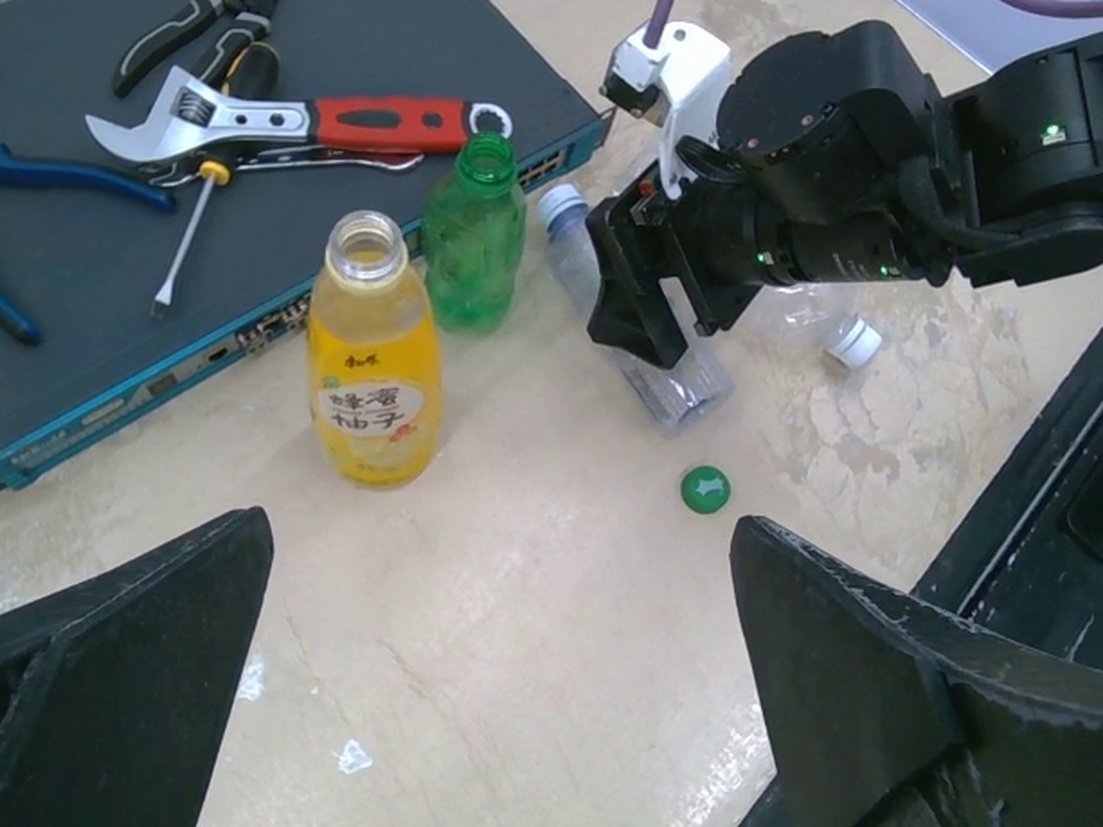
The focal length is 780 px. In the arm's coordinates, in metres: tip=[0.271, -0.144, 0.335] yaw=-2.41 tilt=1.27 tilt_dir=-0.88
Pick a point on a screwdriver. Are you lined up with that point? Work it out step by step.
Screwdriver: pixel (182, 252)
Where the gripper would land, going straight down: (446, 674)
Gap right in the image ~ -0.164 m
Gap up in the image ~ 0.221 m
Image right, in the arm's axes = (cos(yaw), sin(yaw)) = (cos(-2.41), sin(-2.41)) = (-0.744, -0.668)
Image up, in the arm's axes = (-sin(yaw), cos(yaw)) = (0.668, -0.744)
Move = gap right * image right + gap up * image up = -0.164 * (-0.744, -0.668) + 0.221 * (0.668, -0.744) = (0.270, -0.055) m
Target = tip + move = (0.271, -0.144) + (0.270, -0.055) = (0.541, -0.199) m
Distance to move = sqrt(0.270**2 + (-0.055)**2) = 0.276 m
Lined up (within 0.02 m)? 0.276 >= 0.02, so no
